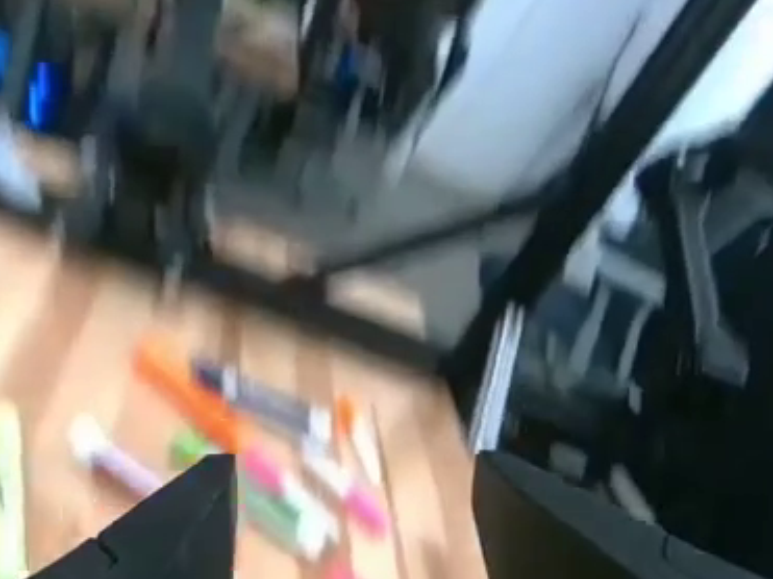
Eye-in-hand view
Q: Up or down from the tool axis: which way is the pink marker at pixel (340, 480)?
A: down
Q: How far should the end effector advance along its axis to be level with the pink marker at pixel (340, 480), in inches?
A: ~13.9 inches
